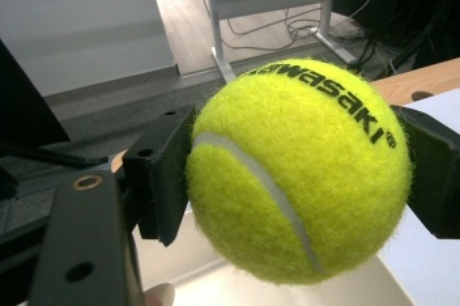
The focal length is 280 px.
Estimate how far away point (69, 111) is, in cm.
148.8
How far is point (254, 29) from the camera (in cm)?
215.2
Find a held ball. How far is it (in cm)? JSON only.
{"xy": [299, 169], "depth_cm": 5.5}
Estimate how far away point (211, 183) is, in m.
0.064
